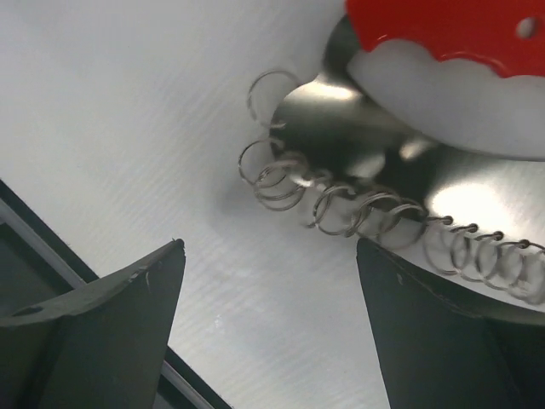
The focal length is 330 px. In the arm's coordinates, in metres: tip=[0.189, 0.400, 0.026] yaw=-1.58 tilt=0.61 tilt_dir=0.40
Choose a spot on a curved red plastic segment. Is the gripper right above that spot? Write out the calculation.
Curved red plastic segment: pixel (475, 30)
Going straight down, the gripper lands at: (277, 237)
Gap right in the picture ≈ 0.070 m
Gap up in the picture ≈ 0.086 m
Picture right, in the arm's axes = (cos(yaw), sin(yaw)) = (cos(-1.58), sin(-1.58)) = (-0.009, -1.000)
Picture up, in the arm's axes = (-sin(yaw), cos(yaw)) = (1.000, -0.009)
Move = gap right × picture right + gap up × picture up = 0.070 × (-0.009, -1.000) + 0.086 × (1.000, -0.009) = (0.085, -0.071) m
Target = tip + move = (0.189, 0.400) + (0.085, -0.071) = (0.274, 0.329) m
Length of the move = √(0.085² + (-0.071)²) = 0.111 m
Lined up (within 0.02 m)? 0.111 ≥ 0.02, so no
